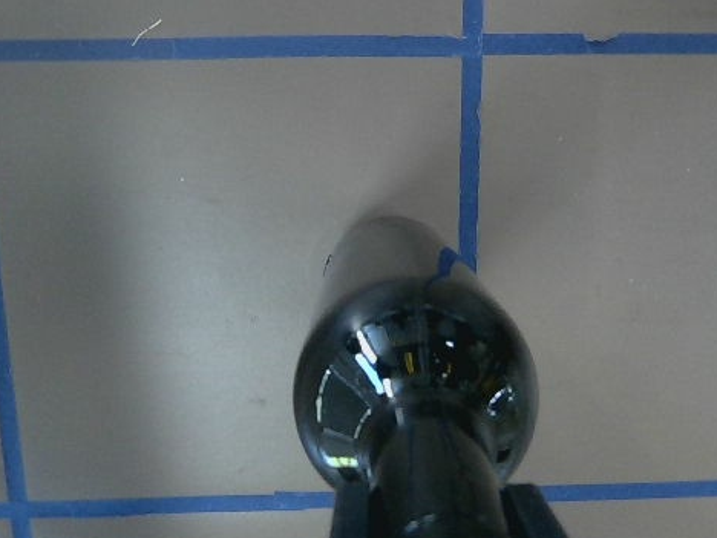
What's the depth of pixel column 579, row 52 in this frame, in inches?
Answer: 13.4
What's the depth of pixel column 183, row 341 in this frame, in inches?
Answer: 14.7
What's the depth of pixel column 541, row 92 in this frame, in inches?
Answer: 13.5
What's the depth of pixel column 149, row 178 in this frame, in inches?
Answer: 14.0
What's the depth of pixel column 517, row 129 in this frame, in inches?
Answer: 13.7
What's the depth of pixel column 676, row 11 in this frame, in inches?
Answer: 13.2
